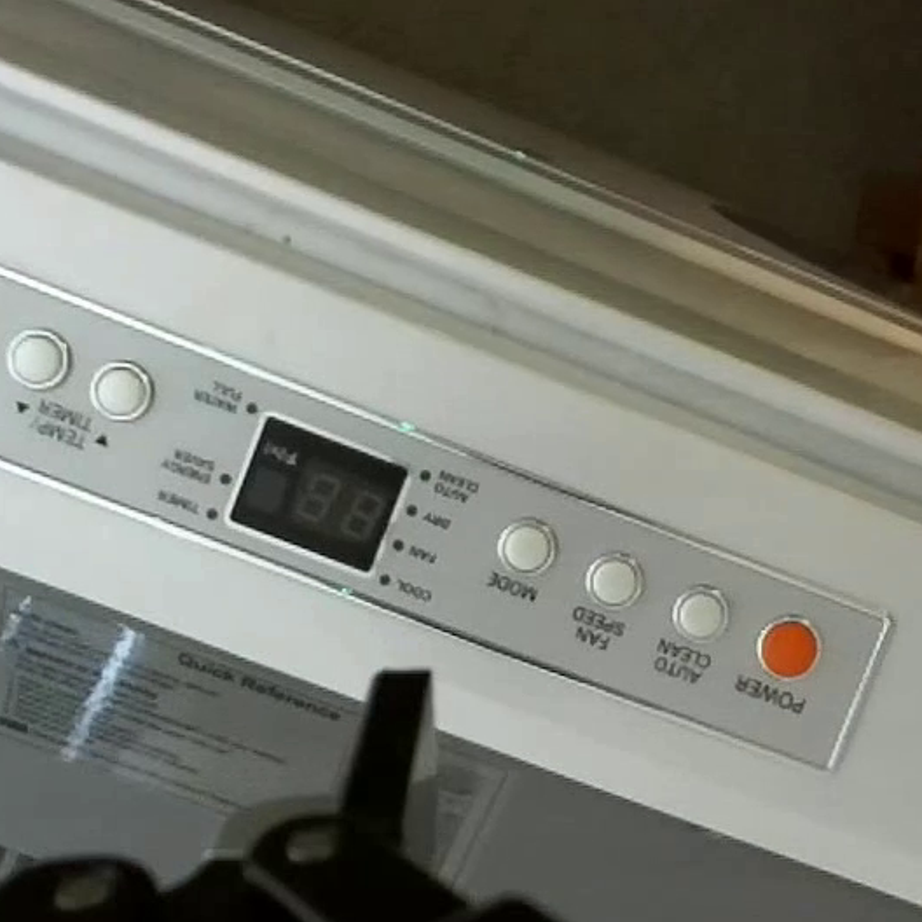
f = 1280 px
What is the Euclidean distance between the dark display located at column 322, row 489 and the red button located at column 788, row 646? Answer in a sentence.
A string stretched from the dark display located at column 322, row 489 to the red button located at column 788, row 646 would measure 13.6 centimeters.
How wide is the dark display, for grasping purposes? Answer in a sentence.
The breadth of the dark display is about 4.0 centimeters.
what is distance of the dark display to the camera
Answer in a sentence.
Measured from the camera, the dark display is 34.7 centimeters away.
